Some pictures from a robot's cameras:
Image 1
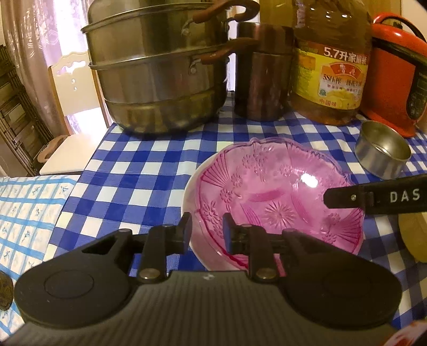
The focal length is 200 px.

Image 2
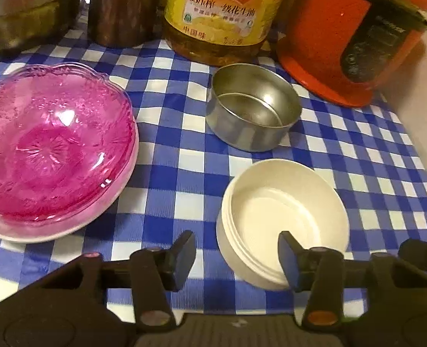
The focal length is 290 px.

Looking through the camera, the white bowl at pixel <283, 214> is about 289 millimetres away.
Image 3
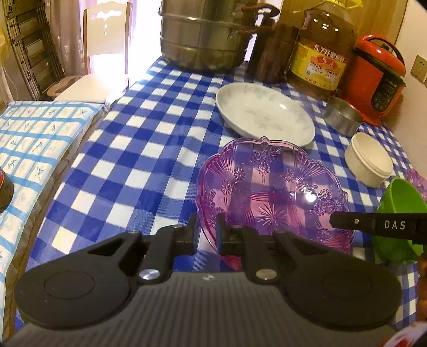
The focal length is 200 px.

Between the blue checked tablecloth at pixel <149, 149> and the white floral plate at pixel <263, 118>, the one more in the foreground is the blue checked tablecloth.
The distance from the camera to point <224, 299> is 49 millimetres.
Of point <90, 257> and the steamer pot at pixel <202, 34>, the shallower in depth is point <90, 257>.
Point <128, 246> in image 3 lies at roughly 76 millimetres from the camera.
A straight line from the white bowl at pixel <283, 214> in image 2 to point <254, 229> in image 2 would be 39 millimetres long.
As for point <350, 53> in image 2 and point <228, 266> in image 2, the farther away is point <350, 53> in image 2.
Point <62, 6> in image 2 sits 338 millimetres from the camera.
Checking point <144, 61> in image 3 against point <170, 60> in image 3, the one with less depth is point <170, 60> in image 3.
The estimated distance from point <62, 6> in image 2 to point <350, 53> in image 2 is 439 millimetres.
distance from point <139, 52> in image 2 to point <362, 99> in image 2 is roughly 382 millimetres
